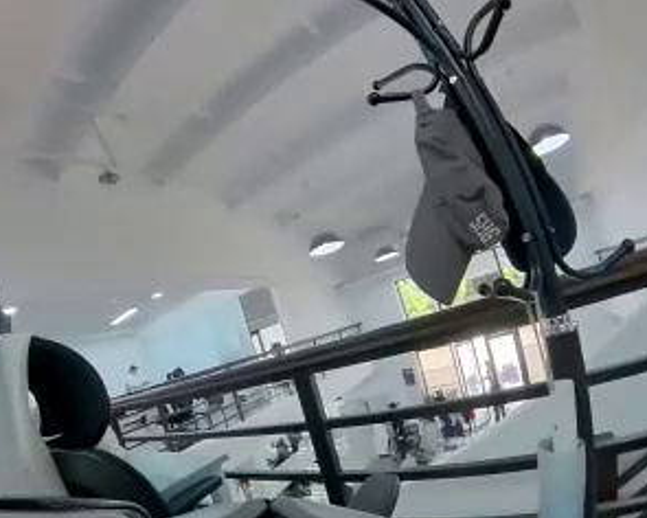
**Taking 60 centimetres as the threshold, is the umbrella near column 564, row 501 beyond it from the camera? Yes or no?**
no

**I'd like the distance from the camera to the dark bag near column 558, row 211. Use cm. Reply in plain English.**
From the viewpoint of this photo, the dark bag near column 558, row 211 is 46 centimetres away.

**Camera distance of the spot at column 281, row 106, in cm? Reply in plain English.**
The camera sees the spot at column 281, row 106 at a depth of 382 centimetres.

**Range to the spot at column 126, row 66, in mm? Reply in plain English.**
In camera coordinates, the spot at column 126, row 66 has a depth of 2493 millimetres.

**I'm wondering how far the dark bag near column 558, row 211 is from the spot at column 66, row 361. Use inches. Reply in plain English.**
The dark bag near column 558, row 211 lies at a distance from the spot at column 66, row 361 of about 27 inches.

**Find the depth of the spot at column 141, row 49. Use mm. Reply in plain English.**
Relative to the camera, the spot at column 141, row 49 sits at a depth of 2424 millimetres.

